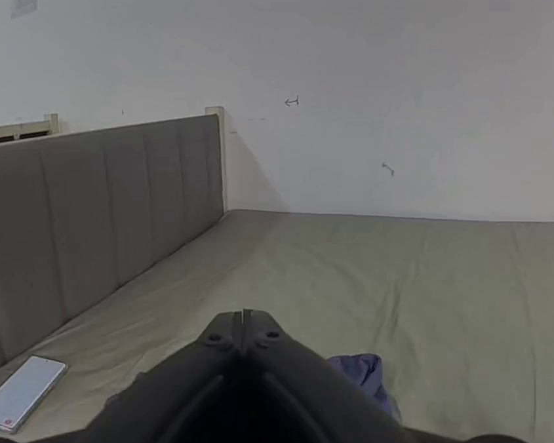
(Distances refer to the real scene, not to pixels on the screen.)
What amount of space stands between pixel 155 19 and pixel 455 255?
1331 millimetres

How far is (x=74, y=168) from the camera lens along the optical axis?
619mm

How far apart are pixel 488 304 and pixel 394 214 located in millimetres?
611

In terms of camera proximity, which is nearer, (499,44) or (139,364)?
(139,364)

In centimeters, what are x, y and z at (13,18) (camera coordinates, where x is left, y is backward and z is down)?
(137.9, -140.9, -102.8)

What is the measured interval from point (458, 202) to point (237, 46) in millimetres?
946

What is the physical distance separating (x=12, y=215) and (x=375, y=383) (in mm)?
603

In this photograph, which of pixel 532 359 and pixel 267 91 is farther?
pixel 267 91

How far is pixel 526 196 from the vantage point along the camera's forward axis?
112.3 cm

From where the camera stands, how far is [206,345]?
93mm

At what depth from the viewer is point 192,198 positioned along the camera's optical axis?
1092 millimetres

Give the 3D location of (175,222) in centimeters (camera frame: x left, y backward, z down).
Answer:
(27.7, -99.7, 0.6)

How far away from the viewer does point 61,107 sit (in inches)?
58.31

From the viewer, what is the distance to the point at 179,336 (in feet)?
2.06

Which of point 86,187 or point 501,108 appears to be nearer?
point 86,187

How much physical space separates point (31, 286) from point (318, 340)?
0.50 m

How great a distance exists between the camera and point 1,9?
1414mm

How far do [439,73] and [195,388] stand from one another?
4.105 feet

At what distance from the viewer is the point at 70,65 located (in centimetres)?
140.4

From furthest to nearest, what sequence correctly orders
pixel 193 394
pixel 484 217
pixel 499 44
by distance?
pixel 484 217, pixel 499 44, pixel 193 394

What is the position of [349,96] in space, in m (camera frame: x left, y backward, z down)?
(-0.249, -1.178, -0.408)

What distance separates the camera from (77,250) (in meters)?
0.65

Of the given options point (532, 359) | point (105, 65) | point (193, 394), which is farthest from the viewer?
point (105, 65)
